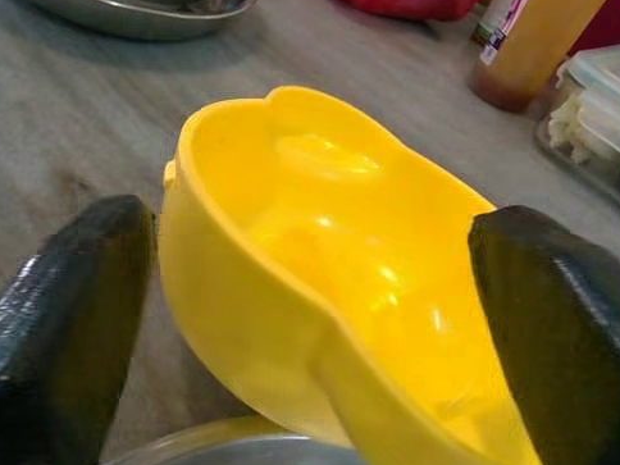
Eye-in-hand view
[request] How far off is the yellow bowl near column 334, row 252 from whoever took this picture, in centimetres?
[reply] 18.5 cm
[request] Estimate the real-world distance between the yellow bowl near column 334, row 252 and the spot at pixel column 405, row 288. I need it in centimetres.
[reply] 2.7 cm
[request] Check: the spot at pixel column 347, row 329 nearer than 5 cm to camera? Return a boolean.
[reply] False
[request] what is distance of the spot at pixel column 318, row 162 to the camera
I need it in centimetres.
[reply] 18.2 cm
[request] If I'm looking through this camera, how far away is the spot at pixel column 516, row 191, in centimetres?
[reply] 30.3 cm
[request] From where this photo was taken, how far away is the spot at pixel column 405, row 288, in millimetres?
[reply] 180 mm
